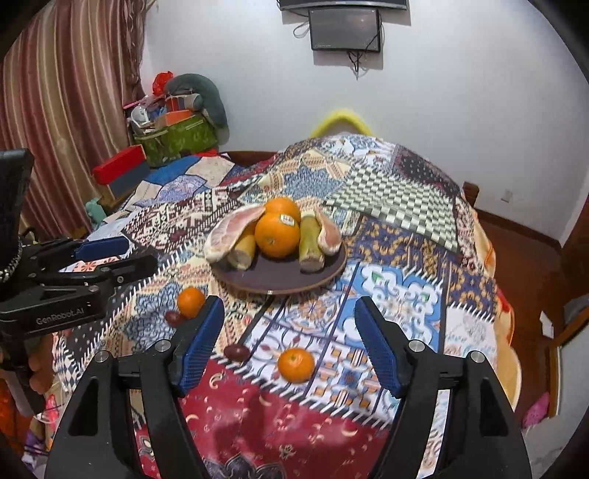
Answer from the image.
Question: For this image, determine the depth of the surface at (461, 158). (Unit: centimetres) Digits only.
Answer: 106.1

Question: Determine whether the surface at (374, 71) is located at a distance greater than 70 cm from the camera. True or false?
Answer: True

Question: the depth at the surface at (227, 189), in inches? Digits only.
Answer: 18.1

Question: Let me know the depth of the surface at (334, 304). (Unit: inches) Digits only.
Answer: 10.0

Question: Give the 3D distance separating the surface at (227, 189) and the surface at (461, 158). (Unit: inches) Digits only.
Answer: 56.6

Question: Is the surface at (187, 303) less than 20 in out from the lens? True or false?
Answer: True

